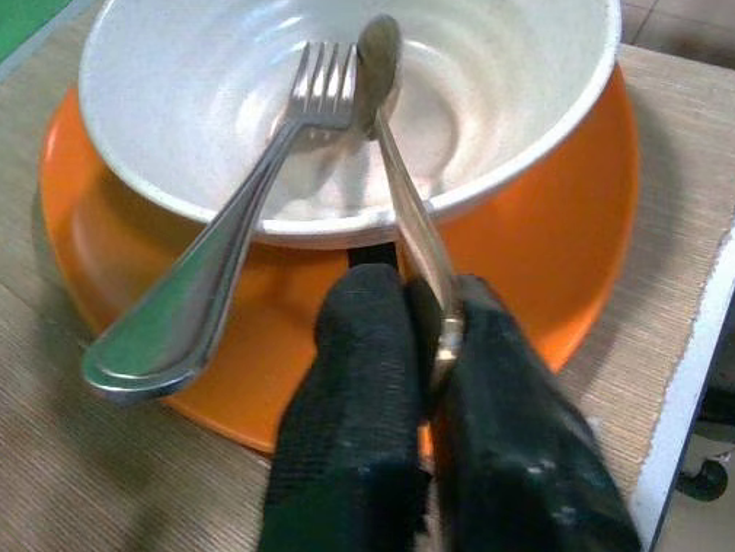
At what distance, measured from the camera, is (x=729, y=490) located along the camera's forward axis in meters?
0.760

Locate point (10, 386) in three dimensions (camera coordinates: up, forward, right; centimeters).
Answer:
(-4.0, 21.6, -13.0)

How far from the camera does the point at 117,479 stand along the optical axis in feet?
0.642

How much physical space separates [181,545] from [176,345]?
0.116 metres

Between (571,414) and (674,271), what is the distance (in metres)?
0.157

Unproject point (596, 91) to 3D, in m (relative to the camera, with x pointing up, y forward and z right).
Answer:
(0.051, 0.161, 0.062)

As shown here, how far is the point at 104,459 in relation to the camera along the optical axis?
0.199 meters

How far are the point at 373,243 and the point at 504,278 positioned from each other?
0.216 ft

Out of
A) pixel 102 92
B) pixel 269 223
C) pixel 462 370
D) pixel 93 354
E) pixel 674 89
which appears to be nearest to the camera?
pixel 462 370

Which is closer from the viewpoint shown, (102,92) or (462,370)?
(462,370)

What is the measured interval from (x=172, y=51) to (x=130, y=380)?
6.01 inches

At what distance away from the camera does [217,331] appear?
0.104 m

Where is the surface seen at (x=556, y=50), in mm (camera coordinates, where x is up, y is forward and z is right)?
(72, 187, 60)

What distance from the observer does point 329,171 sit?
0.218m

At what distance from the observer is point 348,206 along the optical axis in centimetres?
21.1

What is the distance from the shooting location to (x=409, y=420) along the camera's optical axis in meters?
0.065

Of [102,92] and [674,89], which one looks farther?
[674,89]

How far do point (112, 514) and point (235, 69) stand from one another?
6.37 inches

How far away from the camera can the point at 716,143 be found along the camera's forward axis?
222 mm

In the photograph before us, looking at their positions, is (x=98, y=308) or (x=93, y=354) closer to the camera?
(x=93, y=354)

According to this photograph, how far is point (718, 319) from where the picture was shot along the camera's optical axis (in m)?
0.194

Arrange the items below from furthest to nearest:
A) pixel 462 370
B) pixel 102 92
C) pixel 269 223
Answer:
pixel 102 92
pixel 269 223
pixel 462 370

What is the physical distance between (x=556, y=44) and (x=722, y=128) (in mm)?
85
